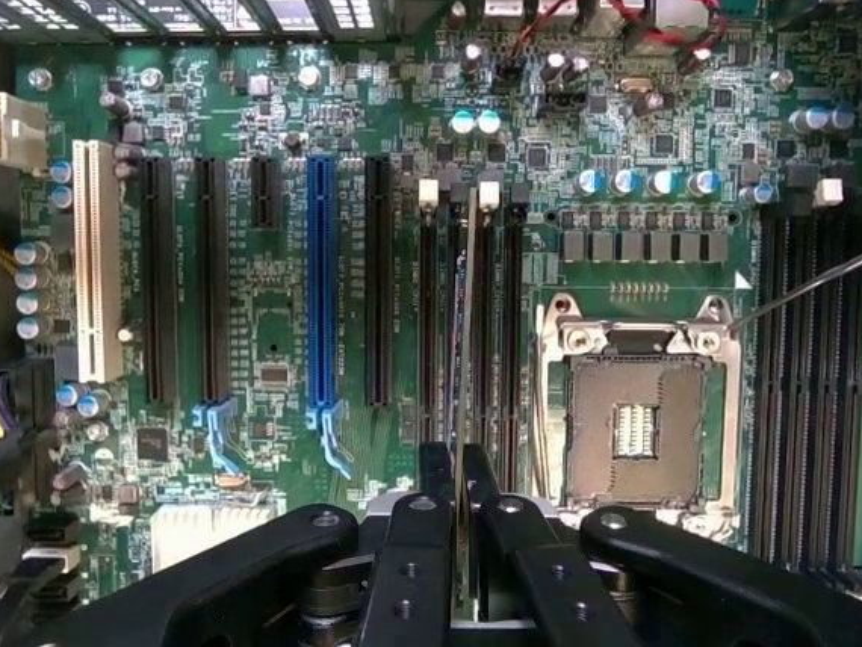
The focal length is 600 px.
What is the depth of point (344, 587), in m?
0.099
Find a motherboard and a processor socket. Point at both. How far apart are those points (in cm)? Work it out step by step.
Motherboard: pixel (285, 103), depth ~ 21.8 cm
Processor socket: pixel (634, 421), depth ~ 22.1 cm
Gap across the image ~ 17.5 cm
Depth gap = 22.1 - 21.8 = 0.3 cm
Total distance = sqrt(gap across the image**2 + depth gap**2) = sqrt(17.5**2 + 0.3**2) = 17.5 cm
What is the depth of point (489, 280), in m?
0.214
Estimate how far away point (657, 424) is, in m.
0.221
